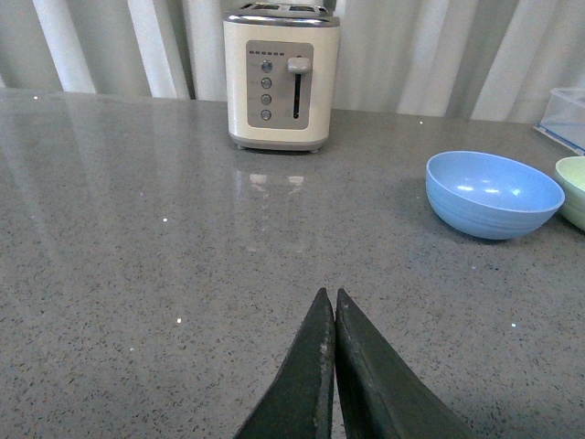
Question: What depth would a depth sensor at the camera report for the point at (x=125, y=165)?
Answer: ~19.9 in

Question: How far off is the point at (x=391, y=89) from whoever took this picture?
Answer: ~29.5 in

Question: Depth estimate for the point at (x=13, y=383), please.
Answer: ~9.0 in

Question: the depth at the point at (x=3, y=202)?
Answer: ~16.1 in

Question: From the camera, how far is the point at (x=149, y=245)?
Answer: ~13.9 in

